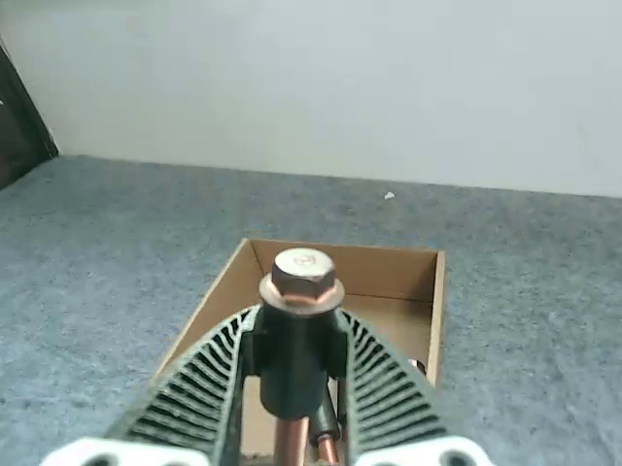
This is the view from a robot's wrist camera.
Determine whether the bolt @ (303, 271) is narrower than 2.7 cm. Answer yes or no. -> Yes
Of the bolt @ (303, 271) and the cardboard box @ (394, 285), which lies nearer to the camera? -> The bolt
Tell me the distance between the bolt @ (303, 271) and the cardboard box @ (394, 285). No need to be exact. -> 23 cm
